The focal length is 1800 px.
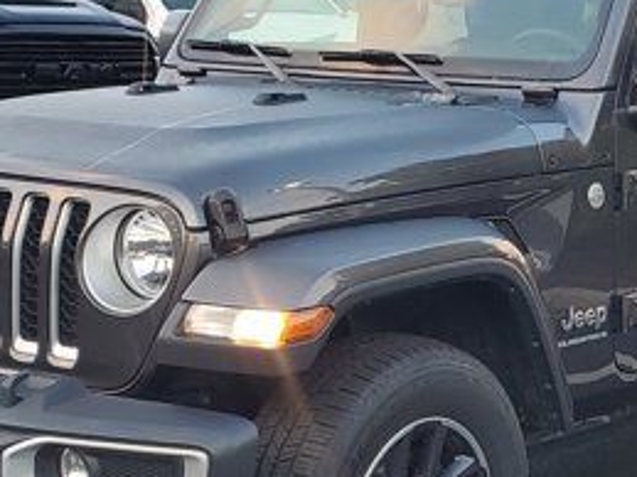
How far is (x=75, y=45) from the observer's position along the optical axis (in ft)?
31.6

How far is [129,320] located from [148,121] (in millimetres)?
631

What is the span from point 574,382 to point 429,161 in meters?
0.79

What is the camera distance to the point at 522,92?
463 centimetres

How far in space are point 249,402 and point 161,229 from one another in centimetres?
47

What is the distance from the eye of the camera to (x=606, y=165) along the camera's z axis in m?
4.62

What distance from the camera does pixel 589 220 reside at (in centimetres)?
457

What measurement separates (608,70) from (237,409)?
1.40m

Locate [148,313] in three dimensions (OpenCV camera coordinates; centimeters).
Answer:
(-35, 16, 378)

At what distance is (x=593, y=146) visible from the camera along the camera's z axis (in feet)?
15.0

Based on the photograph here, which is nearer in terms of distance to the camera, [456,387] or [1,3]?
[456,387]

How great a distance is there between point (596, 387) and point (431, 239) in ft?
2.94

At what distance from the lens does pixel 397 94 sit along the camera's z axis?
15.5ft

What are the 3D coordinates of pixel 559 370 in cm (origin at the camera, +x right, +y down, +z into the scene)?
(60, 33, 443)

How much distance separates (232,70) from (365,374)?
5.27ft

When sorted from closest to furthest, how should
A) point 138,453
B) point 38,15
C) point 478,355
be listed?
point 138,453, point 478,355, point 38,15

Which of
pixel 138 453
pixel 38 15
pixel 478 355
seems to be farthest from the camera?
pixel 38 15

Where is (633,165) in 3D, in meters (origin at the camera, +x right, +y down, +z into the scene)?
(0.83, -0.19, 4.69)

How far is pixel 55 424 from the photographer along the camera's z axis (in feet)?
11.9

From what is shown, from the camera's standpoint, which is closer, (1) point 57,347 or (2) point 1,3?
(1) point 57,347

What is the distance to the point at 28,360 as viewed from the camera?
3941mm

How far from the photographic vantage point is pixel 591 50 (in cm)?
470

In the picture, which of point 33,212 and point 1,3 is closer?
point 33,212
